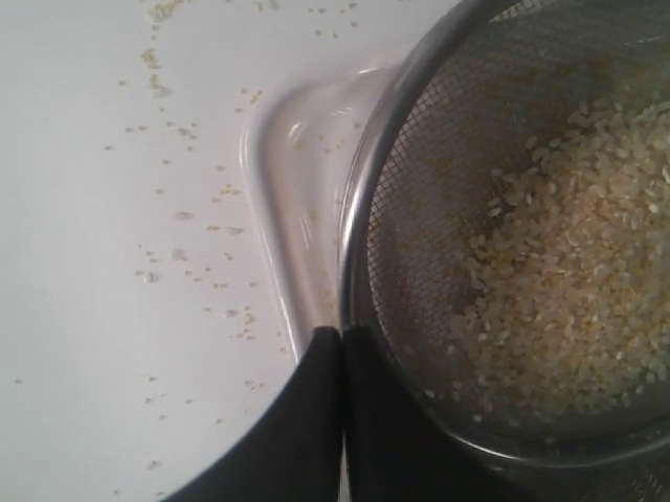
Robot, how far are your fingertips from the sieve?
A: 24.5 cm
B: 11.3 cm

B: 11.3 cm

